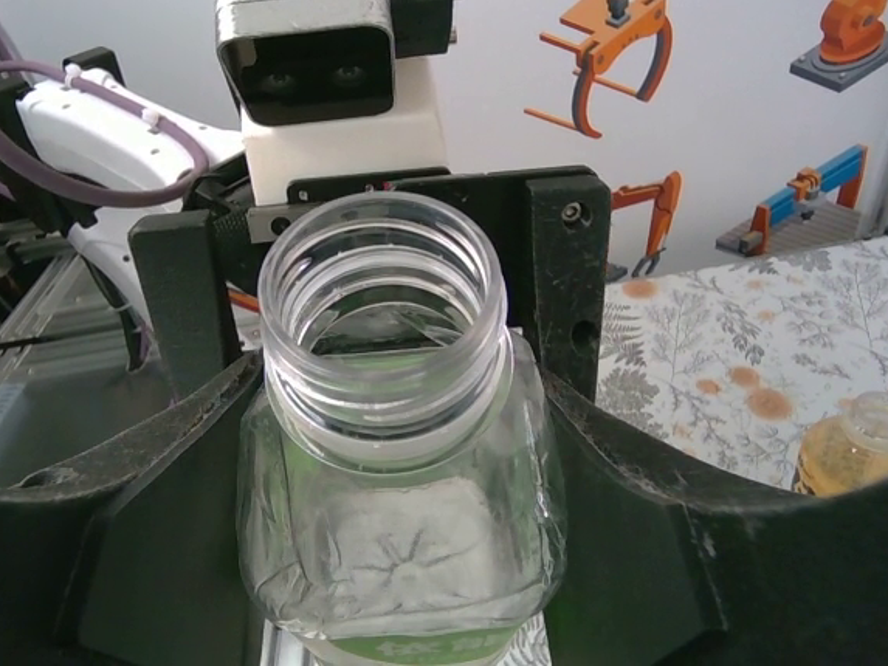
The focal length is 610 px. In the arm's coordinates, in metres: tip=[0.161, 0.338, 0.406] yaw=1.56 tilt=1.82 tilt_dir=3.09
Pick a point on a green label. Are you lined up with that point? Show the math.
Green label: at (464, 641)
Where the gripper would land if lowered vertically: (395, 370)
Gap right in the picture ≈ 0.011 m
Gap up in the picture ≈ -0.060 m
Picture right, in the arm's axes = (cos(yaw), sin(yaw)) = (cos(1.56), sin(1.56)) = (0.011, 1.000)
Picture up, in the arm's axes = (-sin(yaw), cos(yaw)) = (-1.000, 0.011)
Move = gap right × picture right + gap up × picture up = 0.011 × (0.011, 1.000) + (-0.060) × (-1.000, 0.011) = (0.060, 0.010) m
New position = tip + move = (0.161, 0.338) + (0.060, 0.010) = (0.221, 0.348) m
Length of the move = √(0.060² + 0.010²) = 0.061 m
Lined up (within 0.02 m)? 0.061 ≥ 0.02, so no
